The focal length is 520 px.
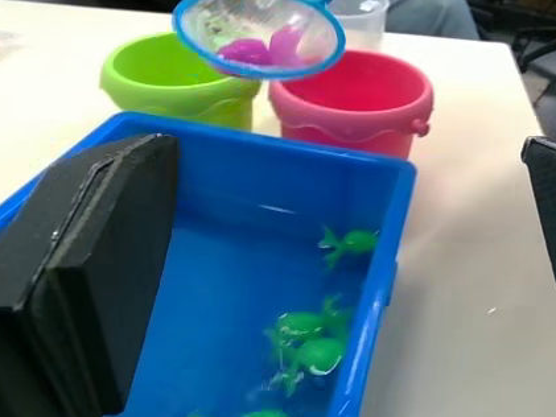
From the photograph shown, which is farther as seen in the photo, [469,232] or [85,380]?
[469,232]

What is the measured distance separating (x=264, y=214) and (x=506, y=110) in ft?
1.04

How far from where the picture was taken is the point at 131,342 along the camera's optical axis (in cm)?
7.5

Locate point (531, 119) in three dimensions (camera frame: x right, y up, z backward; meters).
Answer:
(0.253, 0.089, -0.493)

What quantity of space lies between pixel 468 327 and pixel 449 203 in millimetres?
121

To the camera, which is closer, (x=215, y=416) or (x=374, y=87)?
(x=215, y=416)

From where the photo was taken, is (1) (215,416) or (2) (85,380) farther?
(1) (215,416)

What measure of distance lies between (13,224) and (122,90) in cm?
28.6

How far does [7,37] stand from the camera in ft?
2.21

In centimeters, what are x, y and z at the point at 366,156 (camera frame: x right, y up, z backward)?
(5.0, 3.0, -29.2)

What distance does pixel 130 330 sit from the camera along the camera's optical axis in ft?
0.24

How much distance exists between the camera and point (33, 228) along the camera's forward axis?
64 mm

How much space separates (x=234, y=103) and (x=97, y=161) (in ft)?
0.88

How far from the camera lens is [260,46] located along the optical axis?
32.2cm

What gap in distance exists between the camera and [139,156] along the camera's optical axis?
78mm

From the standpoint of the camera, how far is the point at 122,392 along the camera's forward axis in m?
0.07

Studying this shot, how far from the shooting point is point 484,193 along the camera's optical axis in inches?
15.56

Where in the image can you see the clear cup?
[344,1]
